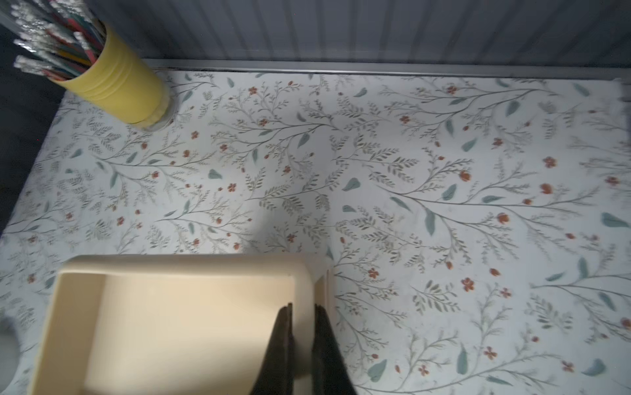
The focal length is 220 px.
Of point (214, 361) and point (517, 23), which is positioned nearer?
point (214, 361)

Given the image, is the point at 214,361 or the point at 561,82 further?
the point at 561,82

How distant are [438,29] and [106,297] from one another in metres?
0.510

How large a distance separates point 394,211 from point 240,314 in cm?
28.7

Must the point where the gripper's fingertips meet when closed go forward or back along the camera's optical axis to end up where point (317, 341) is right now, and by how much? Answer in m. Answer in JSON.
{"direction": "back", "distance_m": 0.020}

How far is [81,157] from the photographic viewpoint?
0.488m

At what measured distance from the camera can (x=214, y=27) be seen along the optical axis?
431 millimetres

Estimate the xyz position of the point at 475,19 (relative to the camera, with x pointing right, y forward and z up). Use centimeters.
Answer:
(25.9, 33.5, 24.7)

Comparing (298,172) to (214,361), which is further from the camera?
(298,172)

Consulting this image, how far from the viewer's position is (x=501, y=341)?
28.9cm

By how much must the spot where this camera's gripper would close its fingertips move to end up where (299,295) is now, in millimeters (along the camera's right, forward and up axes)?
(-3, -13, 15)

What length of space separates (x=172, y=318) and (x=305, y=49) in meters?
0.461

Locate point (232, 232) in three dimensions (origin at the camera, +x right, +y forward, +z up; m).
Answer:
(-0.130, 0.388, -0.062)

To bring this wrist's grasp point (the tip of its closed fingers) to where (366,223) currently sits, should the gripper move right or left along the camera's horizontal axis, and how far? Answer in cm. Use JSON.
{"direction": "right", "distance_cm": 9.7}

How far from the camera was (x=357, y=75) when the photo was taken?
0.419 meters

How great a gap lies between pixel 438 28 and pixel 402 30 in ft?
0.179

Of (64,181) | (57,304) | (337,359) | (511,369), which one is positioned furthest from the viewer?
(64,181)

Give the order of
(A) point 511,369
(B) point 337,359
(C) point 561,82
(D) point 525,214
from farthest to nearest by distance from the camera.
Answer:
(C) point 561,82 > (D) point 525,214 > (A) point 511,369 > (B) point 337,359

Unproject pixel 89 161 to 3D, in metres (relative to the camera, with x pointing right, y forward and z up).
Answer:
(-0.473, 0.481, 0.065)

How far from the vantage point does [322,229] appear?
1.190 feet

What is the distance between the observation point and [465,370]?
0.288 meters

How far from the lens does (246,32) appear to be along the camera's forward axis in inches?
16.93

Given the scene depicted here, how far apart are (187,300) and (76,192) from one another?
0.528m

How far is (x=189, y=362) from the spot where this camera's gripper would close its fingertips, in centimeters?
8.7

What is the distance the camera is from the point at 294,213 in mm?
377

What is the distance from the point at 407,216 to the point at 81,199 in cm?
63.8

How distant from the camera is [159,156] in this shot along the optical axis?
17.84 inches
